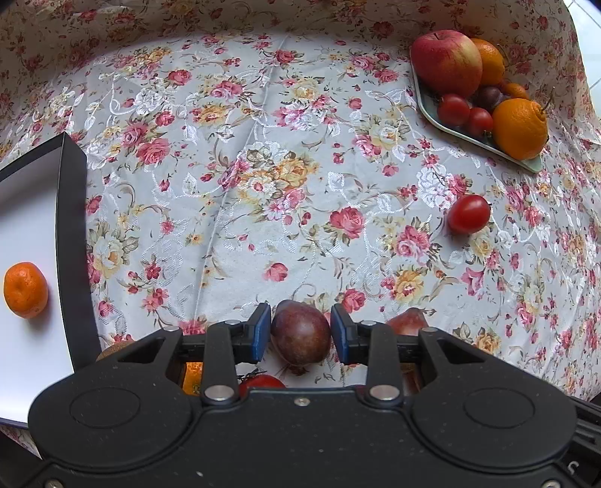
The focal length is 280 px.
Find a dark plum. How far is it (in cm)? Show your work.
Position in the image: (301, 332)
Edge pixels: (295, 367), (306, 303)
Apparent size = √((306 - 295)² + (367 - 303)²) = 65 px
Real size ≈ 3.4 cm
Depth = focal length · real size / apparent size = 280 · 3.4 / 65 = 14.6 cm
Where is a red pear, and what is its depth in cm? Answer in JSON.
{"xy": [408, 321], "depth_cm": 15.6}
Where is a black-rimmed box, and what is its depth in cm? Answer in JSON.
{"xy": [71, 240], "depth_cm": 14.3}
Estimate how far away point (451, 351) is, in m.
0.082
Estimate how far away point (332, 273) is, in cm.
18.5
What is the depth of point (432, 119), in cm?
22.2
